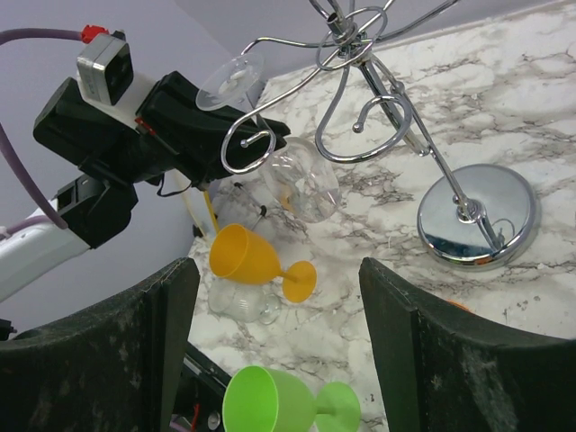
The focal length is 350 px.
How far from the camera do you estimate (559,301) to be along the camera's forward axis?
37.1cm

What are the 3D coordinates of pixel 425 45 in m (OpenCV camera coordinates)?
(0.251, -0.324, 0.653)

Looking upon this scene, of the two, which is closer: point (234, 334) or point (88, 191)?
point (88, 191)

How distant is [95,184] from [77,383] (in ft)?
1.182

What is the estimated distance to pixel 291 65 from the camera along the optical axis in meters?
0.920

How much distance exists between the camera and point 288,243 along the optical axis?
676 millimetres

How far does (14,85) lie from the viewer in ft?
2.188

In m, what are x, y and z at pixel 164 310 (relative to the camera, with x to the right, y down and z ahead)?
(-0.039, 0.029, 0.110)

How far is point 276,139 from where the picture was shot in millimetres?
326

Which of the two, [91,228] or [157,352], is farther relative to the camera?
[91,228]

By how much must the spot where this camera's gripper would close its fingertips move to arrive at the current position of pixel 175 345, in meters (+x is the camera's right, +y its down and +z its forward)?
(-0.033, 0.023, -0.030)

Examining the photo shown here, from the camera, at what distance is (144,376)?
0.095m

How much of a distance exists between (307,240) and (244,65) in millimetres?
384

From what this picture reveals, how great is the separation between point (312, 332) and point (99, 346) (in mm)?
513

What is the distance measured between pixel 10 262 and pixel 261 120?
30.8 centimetres

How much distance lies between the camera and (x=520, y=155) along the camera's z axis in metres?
0.458

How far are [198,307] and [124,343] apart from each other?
730mm

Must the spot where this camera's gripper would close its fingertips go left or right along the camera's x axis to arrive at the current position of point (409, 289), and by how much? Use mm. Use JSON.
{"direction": "right", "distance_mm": 40}

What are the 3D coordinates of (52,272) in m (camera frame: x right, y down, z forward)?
(-0.505, 0.114, 0.740)

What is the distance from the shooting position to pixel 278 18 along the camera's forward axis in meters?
0.783

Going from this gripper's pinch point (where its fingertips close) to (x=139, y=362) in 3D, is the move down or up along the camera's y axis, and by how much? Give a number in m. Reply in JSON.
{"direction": "down", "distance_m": 0.018}

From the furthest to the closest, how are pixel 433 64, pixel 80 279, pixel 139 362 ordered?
pixel 80 279
pixel 433 64
pixel 139 362

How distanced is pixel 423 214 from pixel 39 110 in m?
0.748

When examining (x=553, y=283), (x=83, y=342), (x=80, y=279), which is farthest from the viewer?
(x=80, y=279)

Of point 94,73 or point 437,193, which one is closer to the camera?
point 94,73

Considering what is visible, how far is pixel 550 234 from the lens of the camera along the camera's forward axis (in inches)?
15.77

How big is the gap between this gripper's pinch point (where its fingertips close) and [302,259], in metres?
0.489
